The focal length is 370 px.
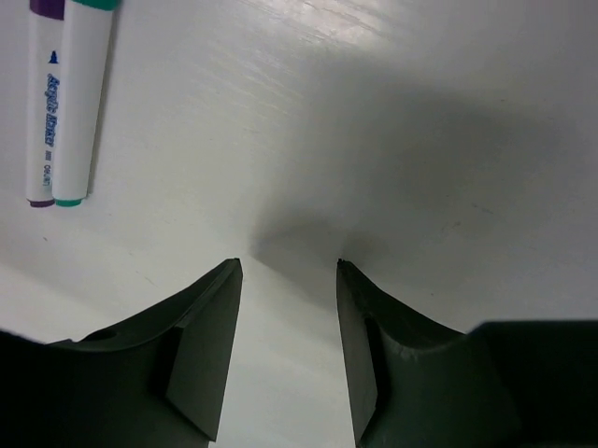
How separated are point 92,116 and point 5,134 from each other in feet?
0.182

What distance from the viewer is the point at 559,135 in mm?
102

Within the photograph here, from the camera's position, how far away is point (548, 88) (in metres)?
0.096

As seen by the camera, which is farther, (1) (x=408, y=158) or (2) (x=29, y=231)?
(2) (x=29, y=231)

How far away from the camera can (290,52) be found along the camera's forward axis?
4.32 inches

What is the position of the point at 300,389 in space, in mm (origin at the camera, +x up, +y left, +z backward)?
(-96, 1, -213)

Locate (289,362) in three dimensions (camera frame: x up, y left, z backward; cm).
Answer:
(-7.6, 0.7, -20.1)

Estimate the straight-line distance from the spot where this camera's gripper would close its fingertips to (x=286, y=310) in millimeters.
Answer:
35

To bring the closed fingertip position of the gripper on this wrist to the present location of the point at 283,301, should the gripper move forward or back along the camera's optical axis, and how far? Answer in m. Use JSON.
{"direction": "forward", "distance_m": 0.024}

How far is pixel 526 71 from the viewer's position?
0.313ft

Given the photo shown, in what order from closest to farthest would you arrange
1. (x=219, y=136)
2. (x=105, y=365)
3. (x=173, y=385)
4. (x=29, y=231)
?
(x=105, y=365), (x=173, y=385), (x=219, y=136), (x=29, y=231)

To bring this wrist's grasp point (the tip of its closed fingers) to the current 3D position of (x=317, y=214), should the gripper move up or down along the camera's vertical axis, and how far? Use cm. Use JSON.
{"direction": "up", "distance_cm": 2.2}

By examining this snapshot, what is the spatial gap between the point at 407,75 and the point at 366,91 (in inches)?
0.49

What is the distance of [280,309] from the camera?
6.96 inches

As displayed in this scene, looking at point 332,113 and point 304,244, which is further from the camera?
point 304,244

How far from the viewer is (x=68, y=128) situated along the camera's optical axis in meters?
0.144

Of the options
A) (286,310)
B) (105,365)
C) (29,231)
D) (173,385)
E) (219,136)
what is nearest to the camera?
(105,365)

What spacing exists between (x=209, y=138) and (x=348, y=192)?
0.055 metres

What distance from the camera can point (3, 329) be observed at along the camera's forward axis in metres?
0.287

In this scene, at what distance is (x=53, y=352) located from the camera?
0.137 feet

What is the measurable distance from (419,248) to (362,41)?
2.91 inches

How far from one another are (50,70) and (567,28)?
160 mm

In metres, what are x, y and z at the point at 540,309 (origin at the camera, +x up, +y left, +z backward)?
(-0.032, -0.089, -0.135)

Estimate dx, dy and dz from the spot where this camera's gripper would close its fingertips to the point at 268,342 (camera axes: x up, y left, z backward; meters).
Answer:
(-0.044, 0.011, -0.046)

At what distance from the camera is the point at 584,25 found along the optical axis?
87 millimetres

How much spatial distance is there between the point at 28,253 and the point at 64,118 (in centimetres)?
11.8

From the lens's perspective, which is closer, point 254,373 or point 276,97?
point 276,97
